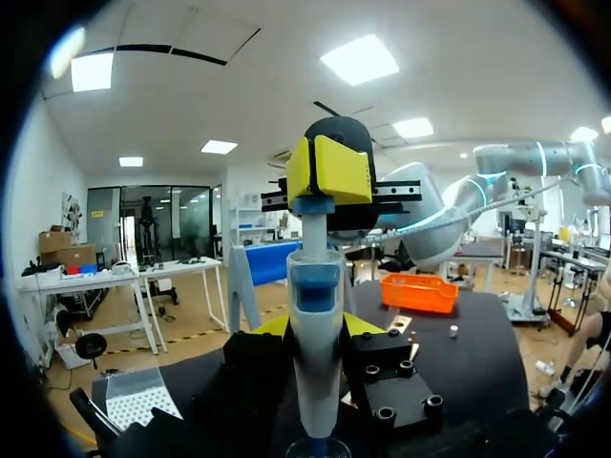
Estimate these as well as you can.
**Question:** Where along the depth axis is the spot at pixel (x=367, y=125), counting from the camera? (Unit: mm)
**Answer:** It's 2851 mm away.

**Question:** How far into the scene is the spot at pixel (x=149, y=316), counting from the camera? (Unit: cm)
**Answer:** Its depth is about 181.7 cm.

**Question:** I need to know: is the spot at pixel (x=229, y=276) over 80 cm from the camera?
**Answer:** Nope.

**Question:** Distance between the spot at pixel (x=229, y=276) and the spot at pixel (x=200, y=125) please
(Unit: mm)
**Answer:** It's about 3217 mm.

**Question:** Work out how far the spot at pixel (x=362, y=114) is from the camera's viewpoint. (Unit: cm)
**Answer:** Around 252.6 cm.

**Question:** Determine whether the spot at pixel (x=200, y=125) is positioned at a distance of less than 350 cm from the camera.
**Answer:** Yep.

